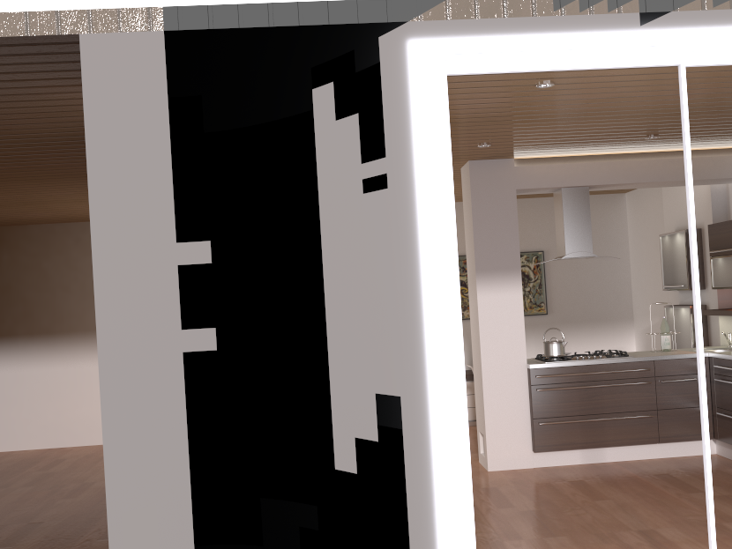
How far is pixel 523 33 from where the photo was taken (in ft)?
10.9

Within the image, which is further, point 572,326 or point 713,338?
point 572,326

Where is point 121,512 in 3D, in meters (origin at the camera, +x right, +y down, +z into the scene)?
(-1.00, 0.97, 3.18)

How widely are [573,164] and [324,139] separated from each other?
411cm

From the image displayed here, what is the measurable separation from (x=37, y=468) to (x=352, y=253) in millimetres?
6323

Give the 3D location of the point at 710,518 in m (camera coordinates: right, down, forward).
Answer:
(1.49, 1.05, 3.33)

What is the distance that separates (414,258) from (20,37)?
6.07 feet

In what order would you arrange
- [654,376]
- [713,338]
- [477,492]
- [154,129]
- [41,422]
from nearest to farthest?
[154,129] < [477,492] < [654,376] < [713,338] < [41,422]

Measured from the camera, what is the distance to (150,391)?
3.20 metres

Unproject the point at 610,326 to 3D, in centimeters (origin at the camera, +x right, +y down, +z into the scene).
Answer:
(308, 66, 980)

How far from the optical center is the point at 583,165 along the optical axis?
6856 millimetres

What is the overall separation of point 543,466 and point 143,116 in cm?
486

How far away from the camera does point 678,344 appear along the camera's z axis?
25.9 ft

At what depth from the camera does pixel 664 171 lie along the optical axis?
689cm

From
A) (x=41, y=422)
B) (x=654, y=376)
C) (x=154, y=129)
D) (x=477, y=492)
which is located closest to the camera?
(x=154, y=129)

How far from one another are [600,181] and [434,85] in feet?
12.9

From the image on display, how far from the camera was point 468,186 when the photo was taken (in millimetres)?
6867

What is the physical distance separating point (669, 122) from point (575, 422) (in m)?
2.61

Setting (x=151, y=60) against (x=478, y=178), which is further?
(x=478, y=178)

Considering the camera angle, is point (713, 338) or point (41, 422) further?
point (41, 422)

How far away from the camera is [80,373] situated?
372 inches

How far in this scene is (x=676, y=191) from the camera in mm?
8125

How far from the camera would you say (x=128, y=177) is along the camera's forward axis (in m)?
3.23
